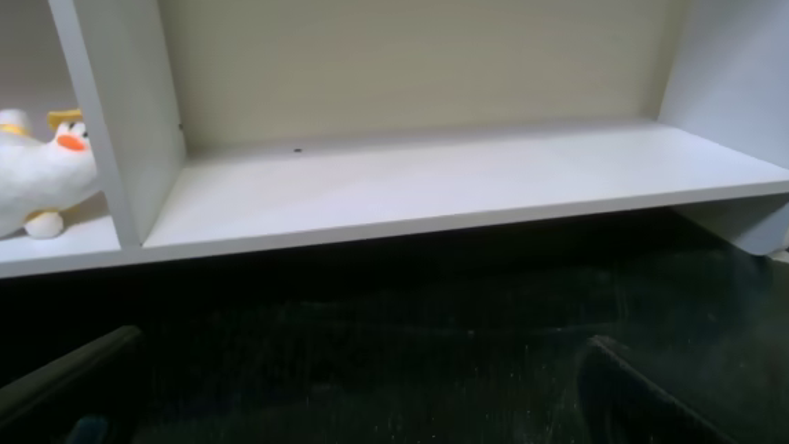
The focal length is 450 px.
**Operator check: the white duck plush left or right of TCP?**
Left.

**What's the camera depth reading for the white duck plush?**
About 28.4 centimeters.

